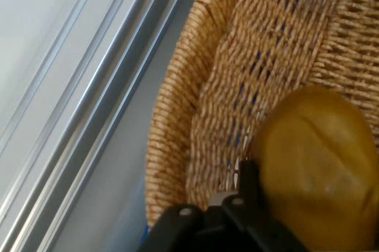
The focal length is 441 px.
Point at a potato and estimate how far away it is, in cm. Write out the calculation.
Pixel: (322, 167)
Endpoints: (263, 191), (378, 155)
Apparent span = √((378 - 263)² + (191 - 155)²) = 121 px
True span ≈ 4.4 cm
Depth = focal length × true span / apparent span = 441 × 4.4 / 121 = 16.0 cm
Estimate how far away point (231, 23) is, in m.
0.214
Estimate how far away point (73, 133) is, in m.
0.315
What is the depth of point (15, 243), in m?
0.303
